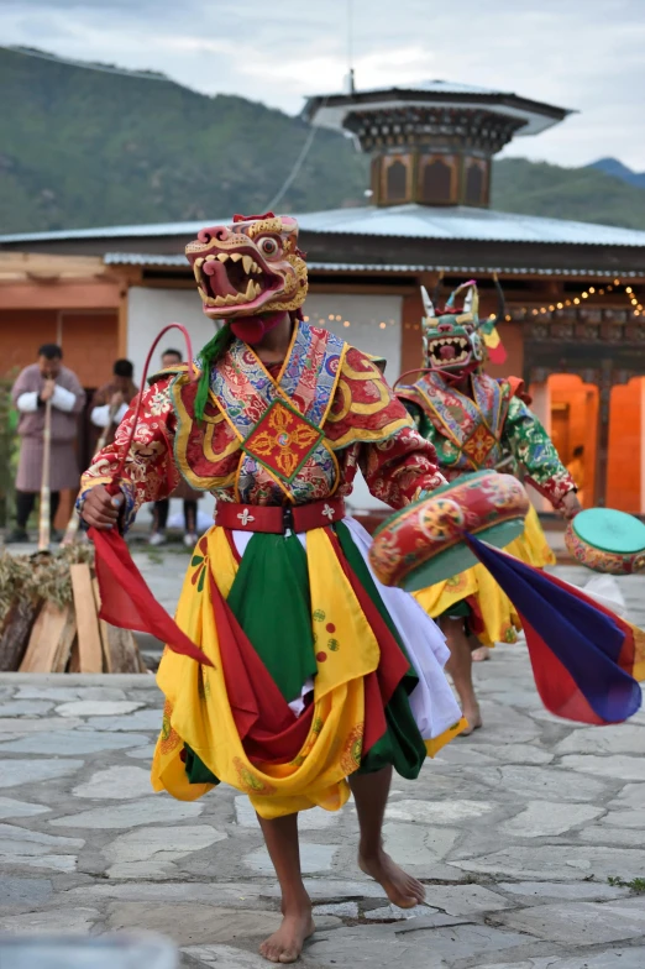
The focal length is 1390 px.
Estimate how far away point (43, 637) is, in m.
6.957
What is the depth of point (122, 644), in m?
6.984
